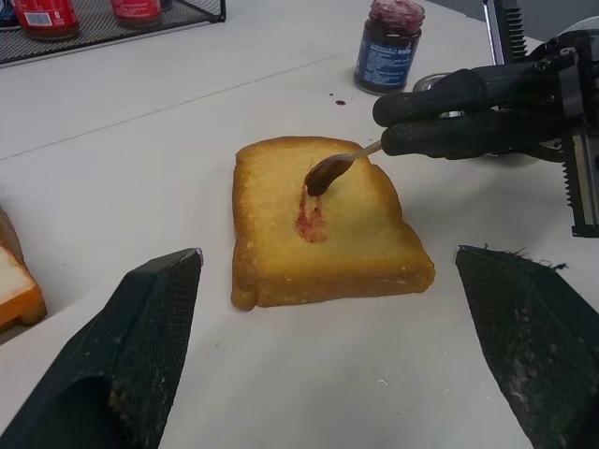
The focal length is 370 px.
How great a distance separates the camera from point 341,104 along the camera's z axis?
1.207 feet

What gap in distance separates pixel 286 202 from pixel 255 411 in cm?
12.3

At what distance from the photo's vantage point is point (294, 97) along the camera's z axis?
363 mm

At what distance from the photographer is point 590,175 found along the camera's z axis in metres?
0.138

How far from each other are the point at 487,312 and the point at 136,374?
0.245 feet

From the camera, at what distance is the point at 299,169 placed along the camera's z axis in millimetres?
262

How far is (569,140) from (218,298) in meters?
0.173

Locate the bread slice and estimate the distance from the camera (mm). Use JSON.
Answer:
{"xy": [328, 225], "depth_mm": 226}

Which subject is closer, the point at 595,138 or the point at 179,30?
the point at 595,138

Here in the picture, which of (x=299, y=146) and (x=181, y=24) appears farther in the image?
(x=181, y=24)

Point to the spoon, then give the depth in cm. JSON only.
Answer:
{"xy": [343, 163], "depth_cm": 22.8}

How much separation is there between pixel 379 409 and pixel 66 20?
47.2cm

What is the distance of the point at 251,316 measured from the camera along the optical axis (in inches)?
7.64

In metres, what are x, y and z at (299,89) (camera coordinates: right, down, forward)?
(0.003, -0.141, 0.376)

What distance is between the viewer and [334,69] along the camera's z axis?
42.1 cm

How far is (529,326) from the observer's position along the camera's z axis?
7.0cm

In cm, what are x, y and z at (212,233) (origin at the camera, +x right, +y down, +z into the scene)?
(-5.1, 0.3, 22.7)

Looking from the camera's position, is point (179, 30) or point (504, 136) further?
point (179, 30)

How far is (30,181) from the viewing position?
0.244 metres
